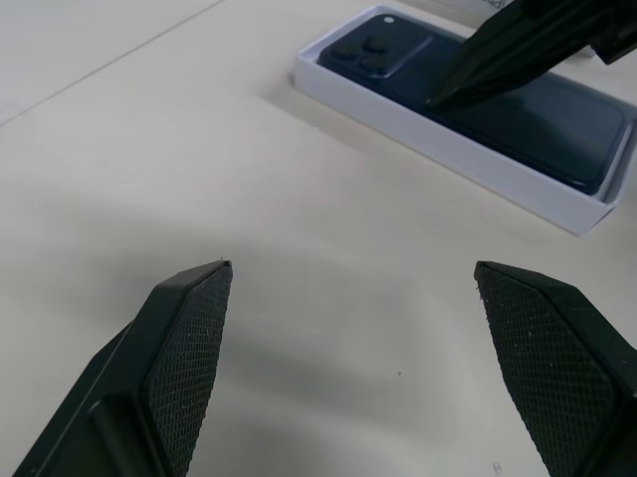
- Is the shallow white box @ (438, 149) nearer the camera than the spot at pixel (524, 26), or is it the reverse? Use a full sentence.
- Of the shallow white box @ (438, 149) and the spot at pixel (524, 26), nearest the camera position is the spot at pixel (524, 26).
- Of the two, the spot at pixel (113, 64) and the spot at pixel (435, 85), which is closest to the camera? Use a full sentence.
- Of the spot at pixel (113, 64) and the spot at pixel (435, 85), the shallower in depth is the spot at pixel (435, 85).
